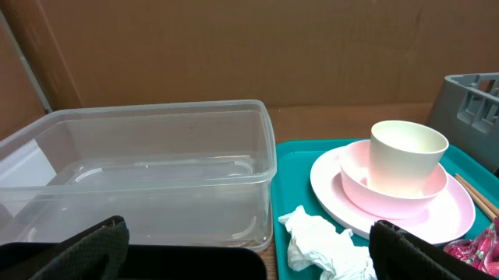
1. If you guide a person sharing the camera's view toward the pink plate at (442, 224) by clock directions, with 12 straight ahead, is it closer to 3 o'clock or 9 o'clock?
3 o'clock
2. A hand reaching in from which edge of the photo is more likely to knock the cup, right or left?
right
